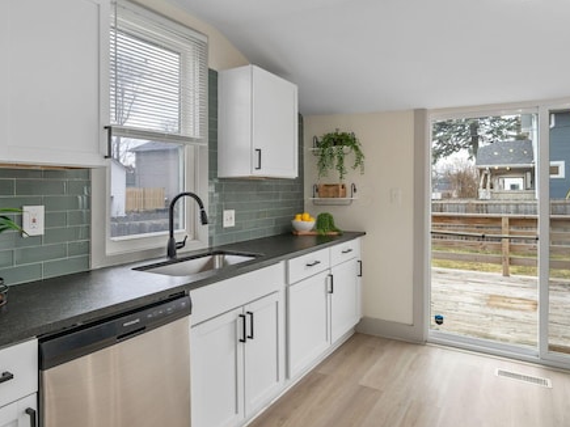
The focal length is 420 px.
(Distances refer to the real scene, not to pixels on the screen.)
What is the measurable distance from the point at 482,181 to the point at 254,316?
2.27m

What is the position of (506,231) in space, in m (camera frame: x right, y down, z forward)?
(1.79, 0.14, 3.37)

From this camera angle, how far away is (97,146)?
1.77m

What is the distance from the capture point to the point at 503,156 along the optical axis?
3.33 metres

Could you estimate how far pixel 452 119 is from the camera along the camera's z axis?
3.52 metres

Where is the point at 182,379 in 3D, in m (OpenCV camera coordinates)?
(-0.42, 0.69, 1.78)

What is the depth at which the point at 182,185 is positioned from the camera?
2.74 m

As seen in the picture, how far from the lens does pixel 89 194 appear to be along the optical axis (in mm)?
2045

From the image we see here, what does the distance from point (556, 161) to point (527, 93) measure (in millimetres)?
567

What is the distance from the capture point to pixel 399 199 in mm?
3603

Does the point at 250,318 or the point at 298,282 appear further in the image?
the point at 298,282

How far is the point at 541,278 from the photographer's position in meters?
3.19

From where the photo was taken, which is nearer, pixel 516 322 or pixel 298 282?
pixel 298 282

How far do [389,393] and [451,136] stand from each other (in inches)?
83.3

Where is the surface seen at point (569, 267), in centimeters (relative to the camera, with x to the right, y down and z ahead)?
(215, 41, 315)

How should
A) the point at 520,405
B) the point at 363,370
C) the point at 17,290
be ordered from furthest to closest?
the point at 363,370, the point at 520,405, the point at 17,290

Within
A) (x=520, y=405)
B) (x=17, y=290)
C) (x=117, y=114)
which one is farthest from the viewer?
(x=520, y=405)

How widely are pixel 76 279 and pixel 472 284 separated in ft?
10.0

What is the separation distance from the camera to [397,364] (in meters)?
3.16

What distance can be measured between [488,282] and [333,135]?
5.94 ft

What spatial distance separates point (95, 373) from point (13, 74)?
1.06 meters

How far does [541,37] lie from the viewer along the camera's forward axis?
2429 millimetres
